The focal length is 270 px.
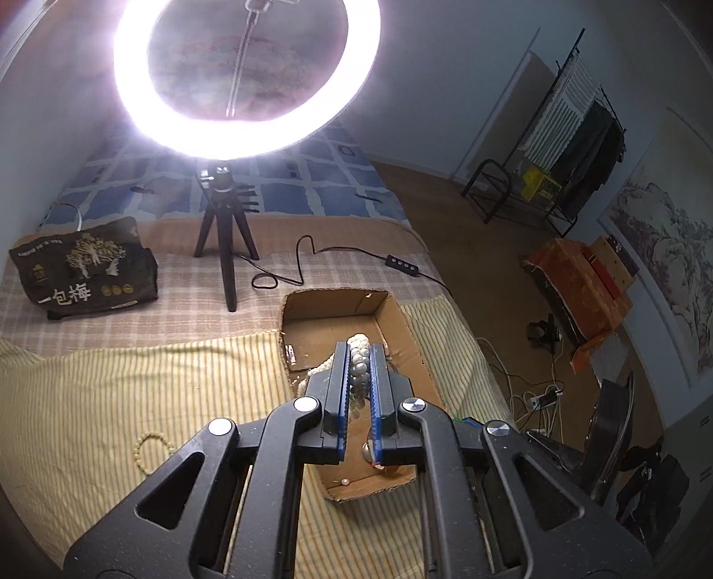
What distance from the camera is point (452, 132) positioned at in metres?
1.717

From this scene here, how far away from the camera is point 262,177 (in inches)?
25.65

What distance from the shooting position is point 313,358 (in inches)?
14.35

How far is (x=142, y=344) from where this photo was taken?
28.6 centimetres

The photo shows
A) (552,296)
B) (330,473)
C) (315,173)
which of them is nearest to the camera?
(330,473)

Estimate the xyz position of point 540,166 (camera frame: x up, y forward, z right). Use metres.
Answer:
(0.862, 1.602, 1.377)

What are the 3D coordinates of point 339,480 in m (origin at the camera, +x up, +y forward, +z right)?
(-0.240, 0.268, -0.022)

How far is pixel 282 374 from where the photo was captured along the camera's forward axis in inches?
13.40

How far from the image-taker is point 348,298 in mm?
403

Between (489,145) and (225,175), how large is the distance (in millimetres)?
2210

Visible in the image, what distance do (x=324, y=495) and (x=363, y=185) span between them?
2.515 ft

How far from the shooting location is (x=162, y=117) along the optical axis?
0.181 meters

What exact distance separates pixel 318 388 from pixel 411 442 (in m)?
0.038

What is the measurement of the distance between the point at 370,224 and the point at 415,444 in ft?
1.964

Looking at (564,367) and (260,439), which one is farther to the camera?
(564,367)

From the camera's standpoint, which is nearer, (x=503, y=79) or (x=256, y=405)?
(x=256, y=405)

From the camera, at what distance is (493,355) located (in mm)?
962

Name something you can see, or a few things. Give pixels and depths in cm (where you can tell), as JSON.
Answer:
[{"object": "box", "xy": [410, 337], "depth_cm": 37.8}, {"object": "ring light", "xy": [244, 75]}, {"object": "dark bag", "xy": [85, 274]}, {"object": "twisted pearl necklace", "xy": [360, 366]}, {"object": "black tripod", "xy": [224, 249], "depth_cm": 33.8}]
